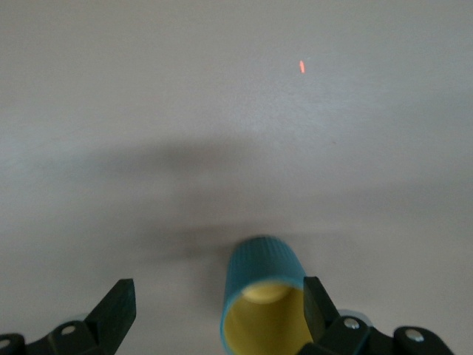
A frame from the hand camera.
Prompt: Is the cup at a distance of less than 30 cm from the tips of the gripper fingers? Yes or no?
Response: Yes

